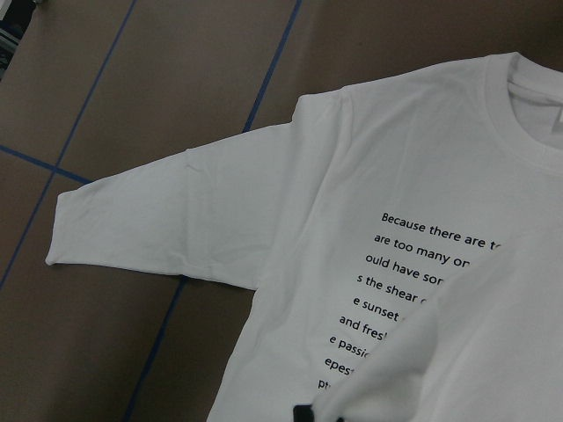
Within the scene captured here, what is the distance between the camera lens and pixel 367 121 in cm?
46.8

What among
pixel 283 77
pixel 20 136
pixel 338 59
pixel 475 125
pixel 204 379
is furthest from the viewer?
pixel 20 136

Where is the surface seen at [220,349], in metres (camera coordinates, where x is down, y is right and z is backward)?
(0.164, -0.073, -0.476)

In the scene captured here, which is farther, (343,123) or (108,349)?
(108,349)

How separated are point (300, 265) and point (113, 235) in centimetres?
32.3

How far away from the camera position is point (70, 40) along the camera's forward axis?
87.1 cm

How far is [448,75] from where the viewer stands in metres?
0.436

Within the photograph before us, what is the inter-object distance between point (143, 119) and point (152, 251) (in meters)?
0.235

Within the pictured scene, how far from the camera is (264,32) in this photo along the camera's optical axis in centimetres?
59.5

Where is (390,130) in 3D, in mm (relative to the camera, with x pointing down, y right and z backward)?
(-88, 119, -451)

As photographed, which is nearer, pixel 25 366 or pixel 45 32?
pixel 25 366

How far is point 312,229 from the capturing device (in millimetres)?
460

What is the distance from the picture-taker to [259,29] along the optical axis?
602mm

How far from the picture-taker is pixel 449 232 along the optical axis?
39.0 centimetres

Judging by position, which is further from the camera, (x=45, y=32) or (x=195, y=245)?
(x=45, y=32)

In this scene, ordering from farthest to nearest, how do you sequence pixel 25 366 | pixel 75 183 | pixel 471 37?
pixel 75 183 → pixel 25 366 → pixel 471 37

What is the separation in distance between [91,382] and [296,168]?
0.406 m

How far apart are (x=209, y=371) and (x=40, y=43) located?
0.876m

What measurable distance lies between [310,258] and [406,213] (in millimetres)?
113

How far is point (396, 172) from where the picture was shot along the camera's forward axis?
434mm

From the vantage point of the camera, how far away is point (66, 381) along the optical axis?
581mm

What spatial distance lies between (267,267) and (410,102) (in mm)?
245

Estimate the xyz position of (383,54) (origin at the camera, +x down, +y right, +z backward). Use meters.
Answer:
(-0.185, 0.121, -0.485)
